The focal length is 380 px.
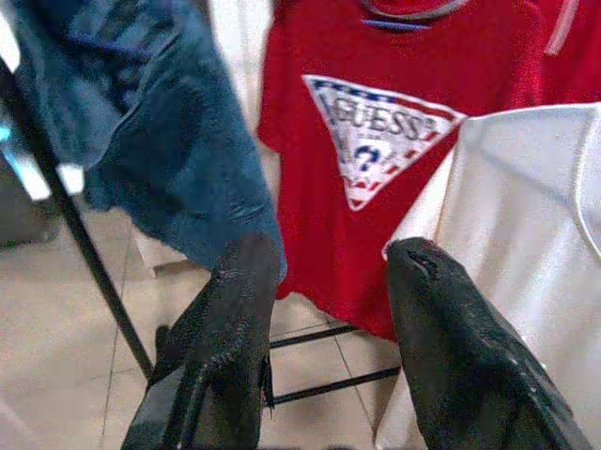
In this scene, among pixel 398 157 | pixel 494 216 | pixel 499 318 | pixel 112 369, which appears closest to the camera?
pixel 499 318

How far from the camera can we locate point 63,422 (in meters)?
0.873

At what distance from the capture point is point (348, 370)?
956 mm

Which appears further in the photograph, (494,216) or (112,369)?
(112,369)

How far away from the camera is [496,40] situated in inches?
16.57

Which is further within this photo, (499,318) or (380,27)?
(380,27)

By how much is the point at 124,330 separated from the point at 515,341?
79.9cm

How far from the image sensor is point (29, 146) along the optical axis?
0.454m

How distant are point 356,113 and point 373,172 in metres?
0.098

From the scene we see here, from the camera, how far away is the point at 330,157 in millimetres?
615

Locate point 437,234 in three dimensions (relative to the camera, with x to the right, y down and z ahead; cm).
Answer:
(17.1, 1.1, 47.4)

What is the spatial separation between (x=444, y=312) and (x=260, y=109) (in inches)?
24.07

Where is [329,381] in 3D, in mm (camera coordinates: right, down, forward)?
(68, 386, 938)

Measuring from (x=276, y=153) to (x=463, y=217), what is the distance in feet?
1.203

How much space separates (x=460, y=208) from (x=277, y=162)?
1.200 ft

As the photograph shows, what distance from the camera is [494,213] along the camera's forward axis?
1.275 ft

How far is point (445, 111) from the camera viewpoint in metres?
0.489

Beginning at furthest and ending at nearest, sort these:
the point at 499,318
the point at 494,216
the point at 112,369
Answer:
1. the point at 112,369
2. the point at 494,216
3. the point at 499,318

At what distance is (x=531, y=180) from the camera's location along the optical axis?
0.345m

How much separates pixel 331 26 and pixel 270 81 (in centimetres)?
13.5

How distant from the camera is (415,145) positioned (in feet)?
1.761

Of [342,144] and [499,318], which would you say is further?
[342,144]

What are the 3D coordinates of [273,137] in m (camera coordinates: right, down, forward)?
(-0.049, -0.155, 0.655)
